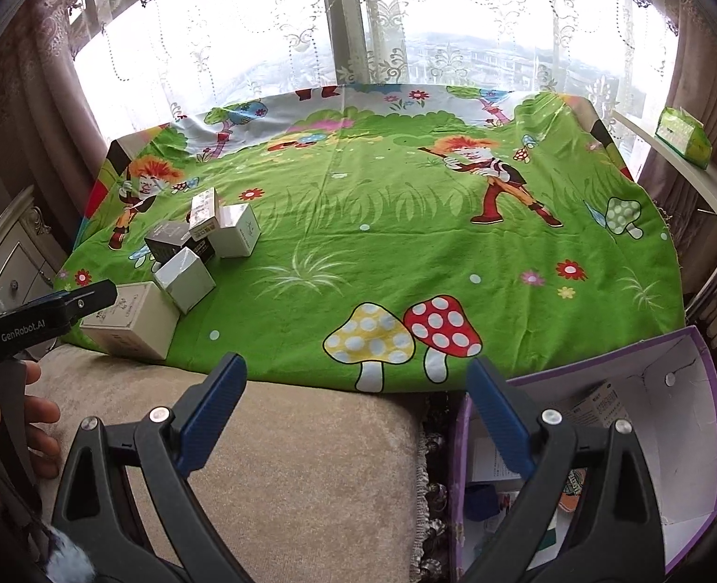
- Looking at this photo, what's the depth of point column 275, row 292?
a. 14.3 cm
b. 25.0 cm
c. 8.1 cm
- b
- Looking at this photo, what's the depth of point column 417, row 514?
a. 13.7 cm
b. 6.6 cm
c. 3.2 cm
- a
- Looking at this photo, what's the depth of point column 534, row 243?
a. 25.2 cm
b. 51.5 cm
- a
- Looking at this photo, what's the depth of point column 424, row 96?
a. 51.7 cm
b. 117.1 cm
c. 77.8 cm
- a
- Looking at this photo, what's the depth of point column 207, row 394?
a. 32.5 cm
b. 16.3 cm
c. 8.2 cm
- c
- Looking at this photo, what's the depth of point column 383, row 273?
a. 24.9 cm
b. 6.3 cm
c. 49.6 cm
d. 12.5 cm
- a
